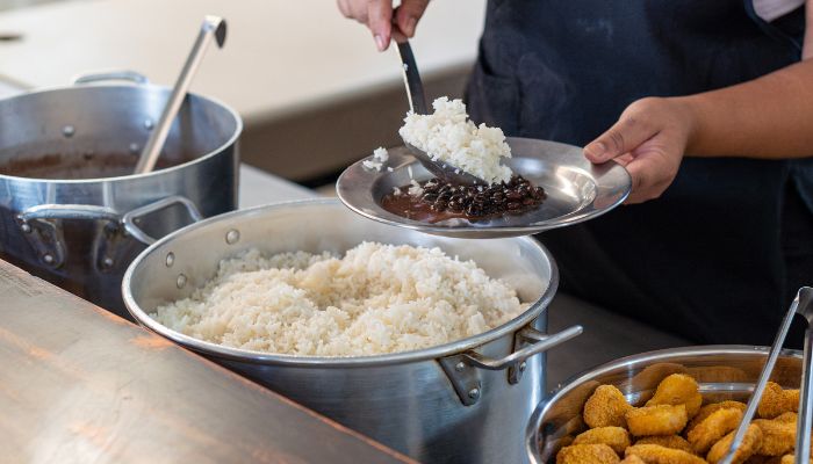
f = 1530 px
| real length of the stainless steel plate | 24 centimetres |
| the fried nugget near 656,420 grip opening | 4 centimetres |
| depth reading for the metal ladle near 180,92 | 145 centimetres |
